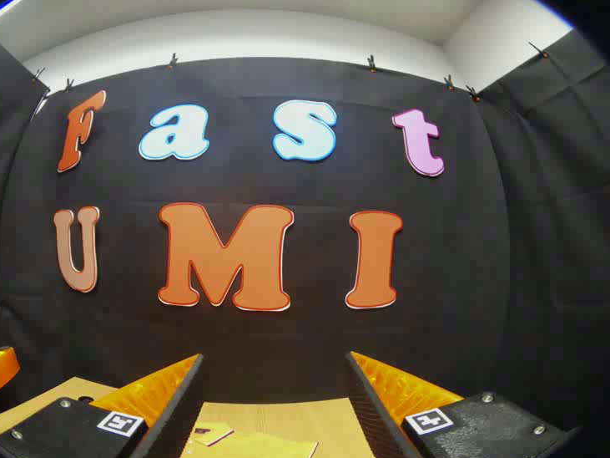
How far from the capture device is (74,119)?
0.634 m

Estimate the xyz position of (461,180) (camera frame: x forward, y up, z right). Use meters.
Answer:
(0.845, 0.201, 0.578)

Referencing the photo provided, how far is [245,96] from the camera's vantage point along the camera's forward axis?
0.787 metres

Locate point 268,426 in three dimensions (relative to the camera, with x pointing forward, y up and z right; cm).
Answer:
(51.4, -58.4, -7.5)

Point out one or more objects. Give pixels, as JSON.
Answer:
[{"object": "sleeve", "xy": [289, 455]}]

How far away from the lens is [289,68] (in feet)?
2.808

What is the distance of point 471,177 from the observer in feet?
2.816

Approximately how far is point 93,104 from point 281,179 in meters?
0.799

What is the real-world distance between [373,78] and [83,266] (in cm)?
129.0

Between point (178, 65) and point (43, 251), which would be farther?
point (178, 65)

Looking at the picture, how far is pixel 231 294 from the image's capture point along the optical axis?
0.644m

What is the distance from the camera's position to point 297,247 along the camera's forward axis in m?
0.690

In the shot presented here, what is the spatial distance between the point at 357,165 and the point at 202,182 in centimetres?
45.4

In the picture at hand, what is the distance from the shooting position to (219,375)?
618 mm

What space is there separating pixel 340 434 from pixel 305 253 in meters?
0.556

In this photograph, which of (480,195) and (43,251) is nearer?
(43,251)

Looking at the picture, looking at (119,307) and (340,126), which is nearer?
(119,307)

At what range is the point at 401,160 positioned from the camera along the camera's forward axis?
0.814 metres
